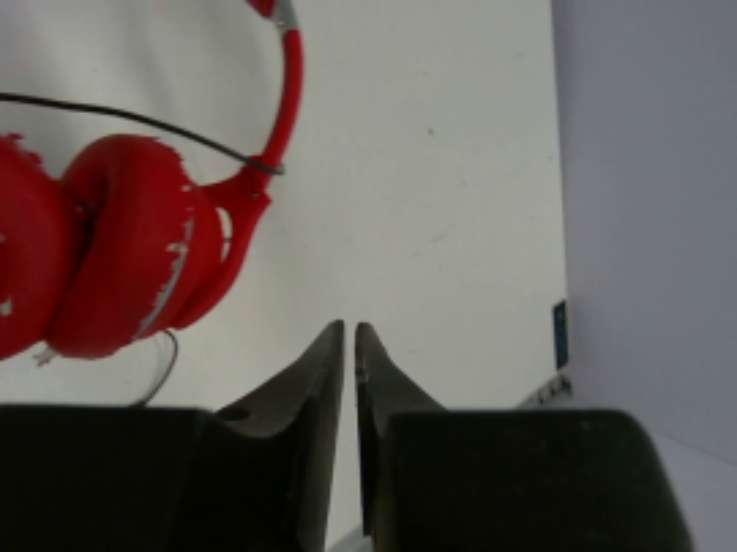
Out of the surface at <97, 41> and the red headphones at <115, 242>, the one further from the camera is the surface at <97, 41>.
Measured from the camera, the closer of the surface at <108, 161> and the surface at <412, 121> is the surface at <108, 161>.
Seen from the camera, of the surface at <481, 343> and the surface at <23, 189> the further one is the surface at <481, 343>.
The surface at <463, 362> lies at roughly 55.0 centimeters from the camera.
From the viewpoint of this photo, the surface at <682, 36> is 44.4 centimeters away.
